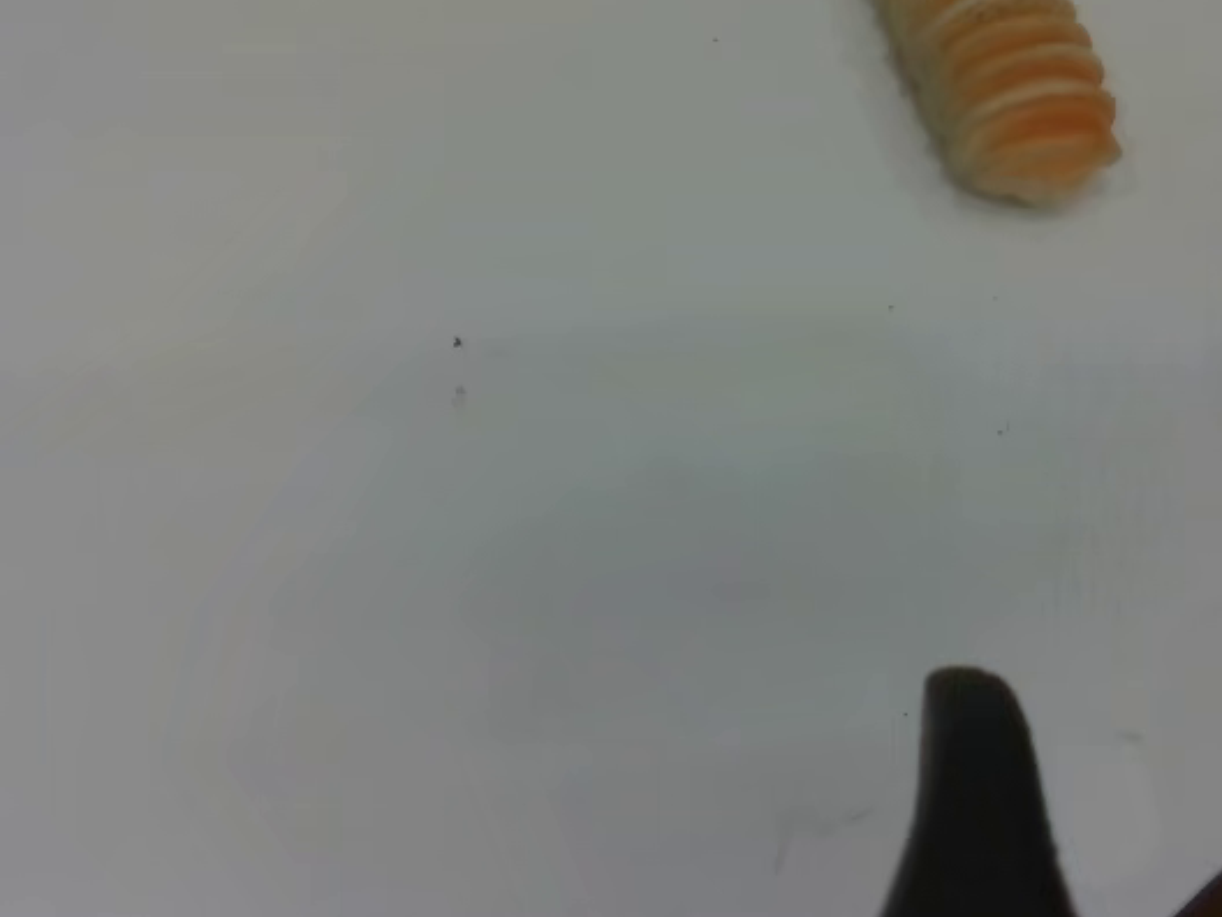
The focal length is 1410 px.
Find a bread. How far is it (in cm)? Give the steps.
Position in the image: (996, 54)
Edge pixels: (907, 79), (1068, 1)
Apparent size = √((1068 - 907)² + (79 - 1)²) = 179 px
True size ≈ 6.3 cm
Depth = focal length · true size / apparent size = 1410 · 6.3 / 179 = 49.6 cm
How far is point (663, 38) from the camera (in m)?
0.564
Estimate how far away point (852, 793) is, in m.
0.428
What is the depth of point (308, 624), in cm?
45.6
